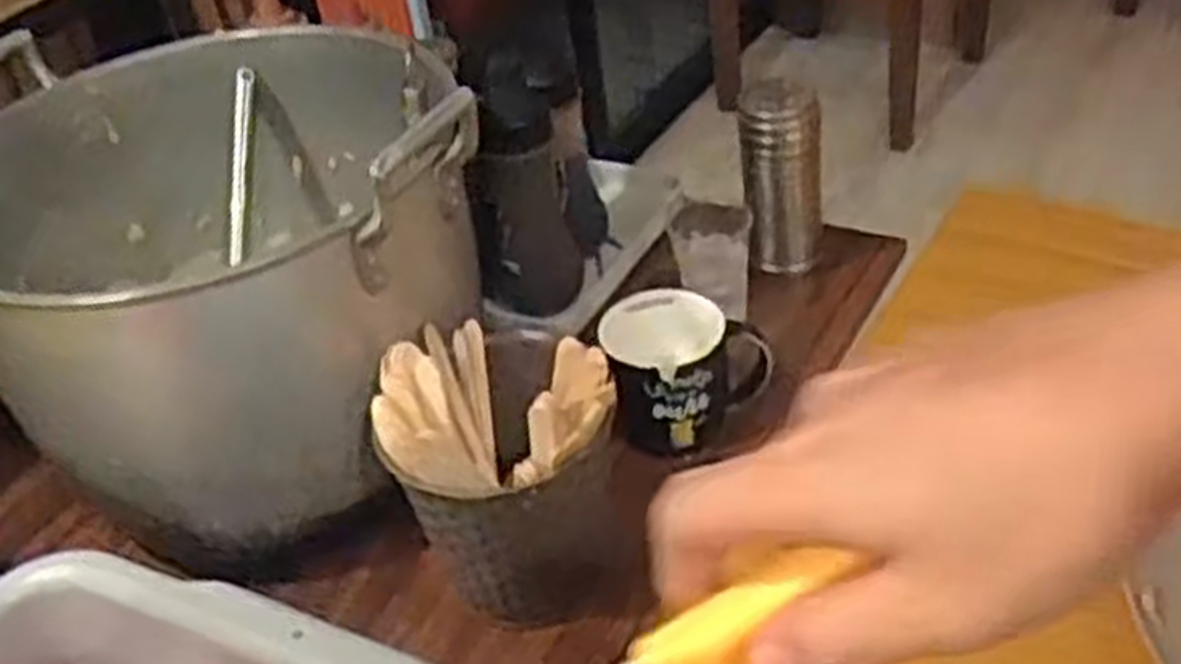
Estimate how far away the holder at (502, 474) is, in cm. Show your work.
Endpoints: (506, 331), (506, 623)
True size ≈ 17.9 cm
Size in pixels = 623 − 331 = 292 px
Focal length ≈ 1260 px
Depth = focal length × true size ÷ size in pixels = 1260 × 17.9 ÷ 292 = 77.2 cm
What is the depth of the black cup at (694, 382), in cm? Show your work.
Endpoints: (604, 355), (773, 355)
True size ≈ 11.7 cm
Size in pixels = 773 − 604 = 169 px
Depth = focal length × true size ÷ size in pixels = 1260 × 11.7 ÷ 169 = 87.2 cm
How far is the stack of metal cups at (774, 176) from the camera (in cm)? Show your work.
Endpoints: (777, 77), (781, 276)
True size ≈ 15.9 cm
Size in pixels = √((781 − 777)² + (276 − 77)²) = 199 px
Depth = focal length × true size ÷ size in pixels = 1260 × 15.9 ÷ 199 = 100.7 cm
